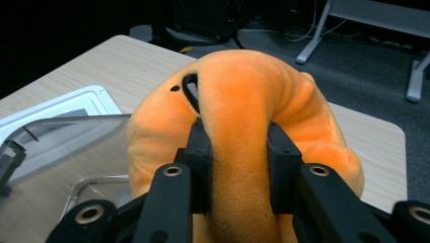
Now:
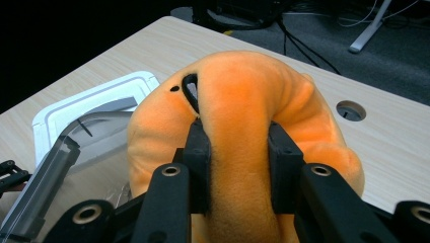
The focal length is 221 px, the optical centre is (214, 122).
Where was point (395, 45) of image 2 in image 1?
[333, 56]
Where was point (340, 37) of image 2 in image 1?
[288, 51]
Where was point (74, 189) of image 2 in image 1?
[24, 197]
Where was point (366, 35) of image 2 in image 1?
[309, 49]
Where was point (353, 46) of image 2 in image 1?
[299, 58]
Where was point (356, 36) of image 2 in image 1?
[301, 50]
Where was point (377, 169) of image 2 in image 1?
hidden
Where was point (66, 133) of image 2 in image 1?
[12, 137]
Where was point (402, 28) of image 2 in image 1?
[337, 43]
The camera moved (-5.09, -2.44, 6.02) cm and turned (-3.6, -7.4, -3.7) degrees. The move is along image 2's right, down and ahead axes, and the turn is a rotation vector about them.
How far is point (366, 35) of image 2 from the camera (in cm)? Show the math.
In image 1: (309, 49)
Lens distortion: small
Corrected for the turn = (309, 49) rotated by (3.6, 7.4, 3.7) degrees = (353, 35)
Shift in x = 353 - 366 = -13 px
Pixels from centre = 353 - 214 = 139 px
Depth = (focal length · move right - pixels from centre · move ahead) / shift = (221 · (-5.09) - 139 · 6.02) / (-13) = (-1124.89 - 836.78) / (-13) = -1961.67 / (-13) = 150.9 cm
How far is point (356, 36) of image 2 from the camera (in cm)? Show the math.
In image 1: (301, 50)
Lens distortion: small
Corrected for the turn = (301, 50) rotated by (3.6, 7.4, 3.7) degrees = (344, 36)
Shift in x = 344 - 356 = -12 px
Pixels from centre = 344 - 214 = 130 px
Depth = (focal length · move right - pixels from centre · move ahead) / shift = (221 · (-5.09) - 130 · 6.02) / (-12) = (-1124.89 - 782.6) / (-12) = -1907.49 / (-12) = 159.0 cm
